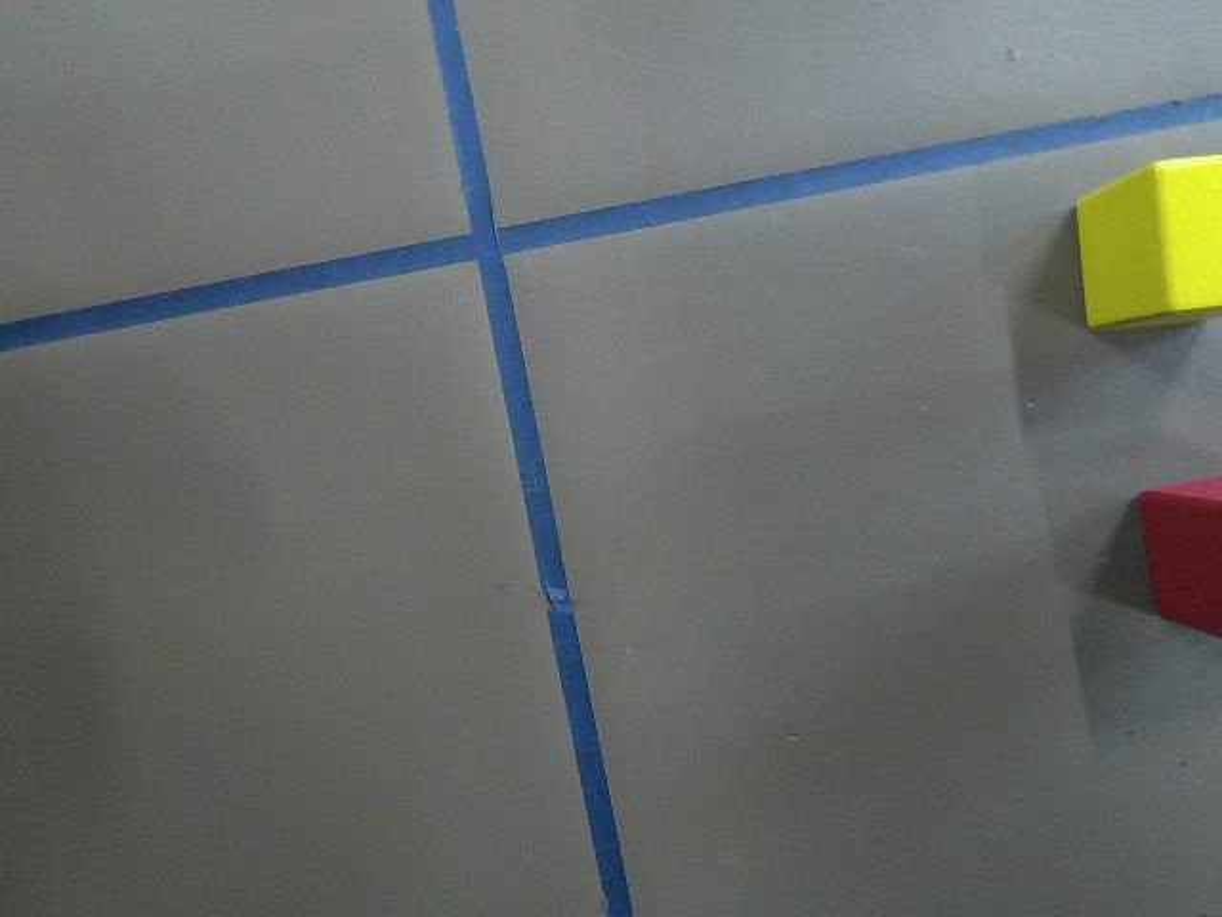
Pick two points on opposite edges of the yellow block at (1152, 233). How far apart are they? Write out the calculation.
True size ≈ 5.2 cm
Endpoints: (1147, 166), (1159, 324)
Size in the image = √((1159 − 1147)² + (324 − 166)²) = 158 px
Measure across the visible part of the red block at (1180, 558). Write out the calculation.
True size ≈ 5.0 cm
Endpoints: (1180, 484), (1180, 621)
Size in the image = 621 − 484 = 137 px
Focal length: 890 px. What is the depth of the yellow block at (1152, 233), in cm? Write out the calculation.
Distance = focal length × true size ÷ size in the image = 890 × 5.2 ÷ 158 = 29.3 cm
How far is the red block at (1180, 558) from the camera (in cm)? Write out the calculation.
Distance = focal length × true size ÷ size in the image = 890 × 5.0 ÷ 137 = 32.5 cm
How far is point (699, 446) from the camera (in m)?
0.33
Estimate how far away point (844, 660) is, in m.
0.34
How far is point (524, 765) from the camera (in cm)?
33.4
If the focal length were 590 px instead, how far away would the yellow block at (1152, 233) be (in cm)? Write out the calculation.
Distance = focal length × true size ÷ size in the image = 590 × 5.2 ÷ 158 = 19.4 cm
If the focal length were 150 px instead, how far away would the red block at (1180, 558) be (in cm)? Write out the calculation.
Distance = focal length × true size ÷ size in the image = 150 × 5.0 ÷ 137 = 5.5 cm
